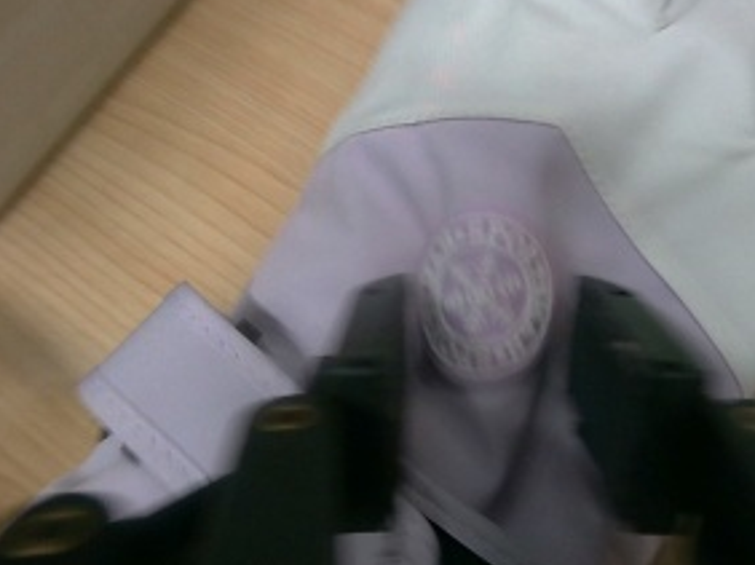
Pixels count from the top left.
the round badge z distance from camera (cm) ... 12
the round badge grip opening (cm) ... 3
